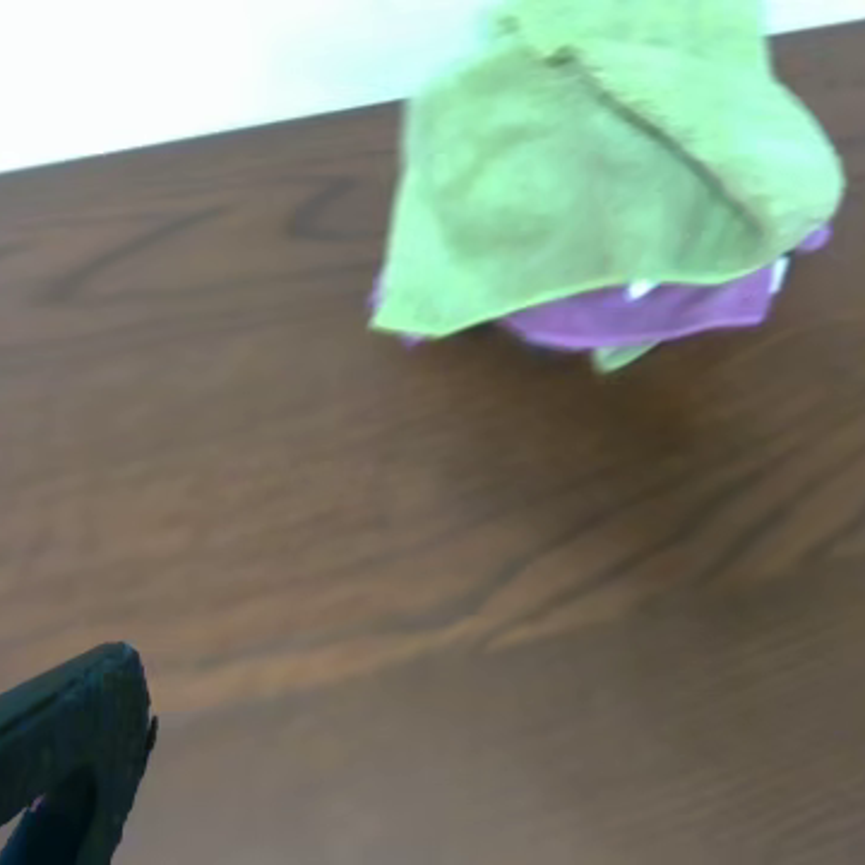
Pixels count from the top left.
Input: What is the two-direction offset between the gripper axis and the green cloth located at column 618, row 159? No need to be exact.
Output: Go 4 cm to the right and 4 cm up.
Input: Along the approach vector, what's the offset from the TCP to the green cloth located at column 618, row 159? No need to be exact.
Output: About 26 cm, forward only.
